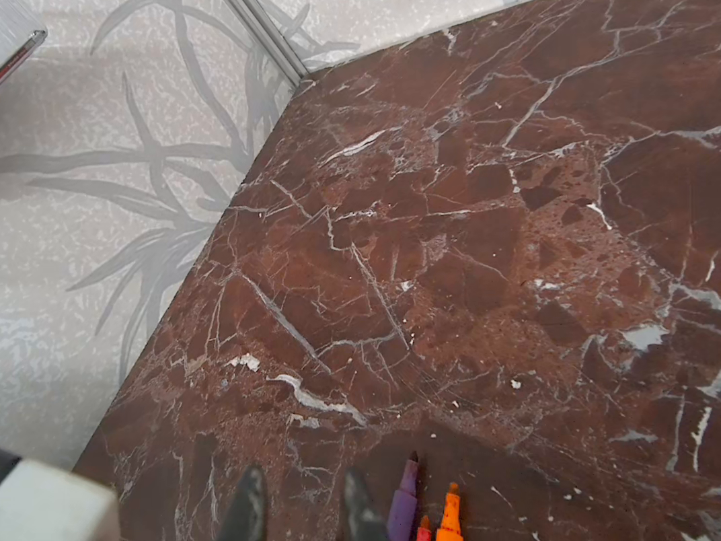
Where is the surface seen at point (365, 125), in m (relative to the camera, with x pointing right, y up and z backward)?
(0.003, 0.178, -0.588)

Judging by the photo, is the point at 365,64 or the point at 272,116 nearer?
the point at 365,64

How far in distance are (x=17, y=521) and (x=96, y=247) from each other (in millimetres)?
622

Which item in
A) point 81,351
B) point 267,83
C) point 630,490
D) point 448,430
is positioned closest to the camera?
point 630,490

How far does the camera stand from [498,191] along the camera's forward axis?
416mm

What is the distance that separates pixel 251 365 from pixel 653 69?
1.429 ft

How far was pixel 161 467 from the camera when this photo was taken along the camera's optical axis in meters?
0.465

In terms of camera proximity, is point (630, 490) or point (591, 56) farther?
point (591, 56)

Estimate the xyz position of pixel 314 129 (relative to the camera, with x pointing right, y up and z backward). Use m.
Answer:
(-0.072, 0.197, -0.661)

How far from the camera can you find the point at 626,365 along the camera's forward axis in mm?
300

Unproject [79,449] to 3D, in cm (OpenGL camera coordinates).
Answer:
(-40.1, -23.7, -61.6)

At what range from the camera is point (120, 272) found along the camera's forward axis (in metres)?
0.631

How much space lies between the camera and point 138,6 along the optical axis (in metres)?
0.607

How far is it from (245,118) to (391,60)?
278 millimetres

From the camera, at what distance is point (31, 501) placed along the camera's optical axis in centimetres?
7.7

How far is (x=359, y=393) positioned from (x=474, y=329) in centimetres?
10.4

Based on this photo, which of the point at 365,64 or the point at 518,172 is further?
the point at 365,64

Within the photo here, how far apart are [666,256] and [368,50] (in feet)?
1.786

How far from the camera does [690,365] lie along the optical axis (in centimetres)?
28.4

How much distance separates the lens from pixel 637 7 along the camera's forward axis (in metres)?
0.440

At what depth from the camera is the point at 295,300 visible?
0.485m

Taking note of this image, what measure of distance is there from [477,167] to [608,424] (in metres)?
0.234

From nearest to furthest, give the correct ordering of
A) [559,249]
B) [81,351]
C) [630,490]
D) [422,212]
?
1. [630,490]
2. [559,249]
3. [422,212]
4. [81,351]
